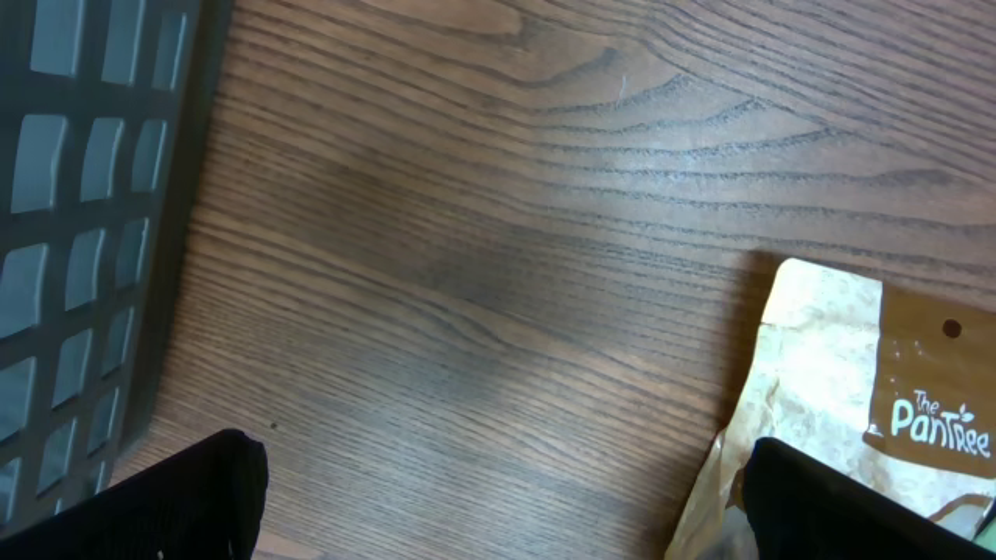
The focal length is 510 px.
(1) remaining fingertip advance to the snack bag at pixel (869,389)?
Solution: 4.0 inches
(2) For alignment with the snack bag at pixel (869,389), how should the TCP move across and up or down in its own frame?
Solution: Right by 6.2 inches and down by 2.5 inches
